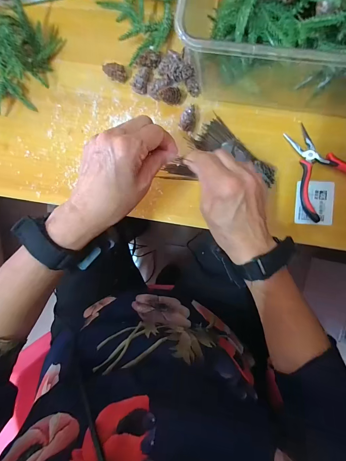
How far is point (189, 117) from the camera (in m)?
0.35
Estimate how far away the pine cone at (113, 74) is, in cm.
36.4
